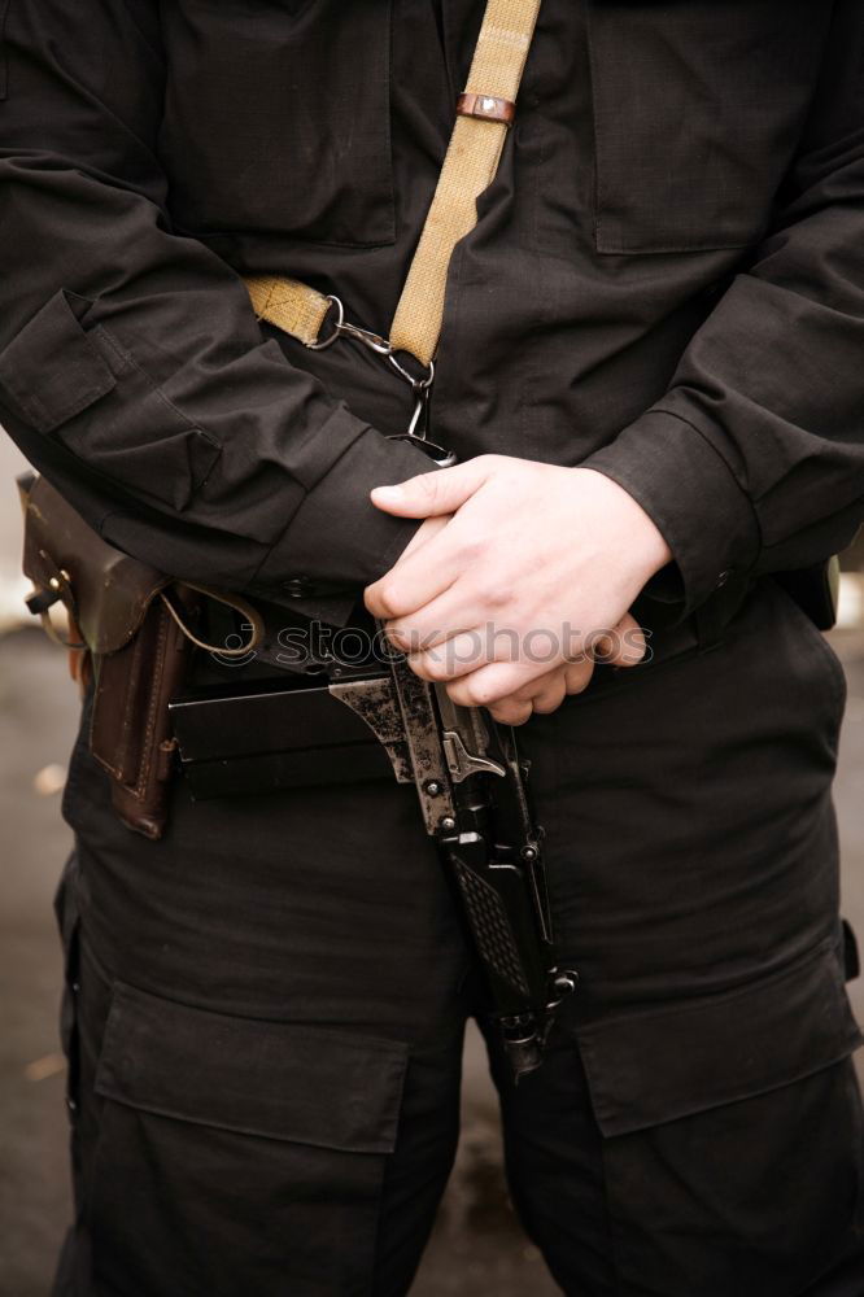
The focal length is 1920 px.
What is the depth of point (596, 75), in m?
0.958
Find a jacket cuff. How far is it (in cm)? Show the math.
Pixel: (685, 502)
Opposite edges: (641, 416), (724, 583)
Size in pixels = sqrt((724 - 641)**2 + (583 - 416)**2) = 186 px
Actual size ~ 9.2 cm
Distance = focal length * actual size / size in pixels = 1920 * 9.2 / 186 = 95.0 cm
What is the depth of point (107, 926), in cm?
106.6
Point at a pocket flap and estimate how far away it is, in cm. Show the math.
Pixel: (253, 1073)
Opposite edges: (103, 1044), (398, 1104)
Size in pixels = sqrt((398 - 103)**2 + (1104 - 1044)**2) = 301 px
Actual size ~ 16.2 cm
Distance = focal length * actual size / size in pixels = 1920 * 16.2 / 301 = 103.3 cm
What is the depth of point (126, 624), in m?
1.026
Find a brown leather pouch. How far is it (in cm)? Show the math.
Pixel: (120, 645)
Opposite edges: (44, 479), (161, 834)
Size in pixels = sqrt((161 - 44)**2 + (834 - 479)**2) = 374 px
Actual size ~ 20.3 cm
Distance = focal length * actual size / size in pixels = 1920 * 20.3 / 374 = 104.2 cm
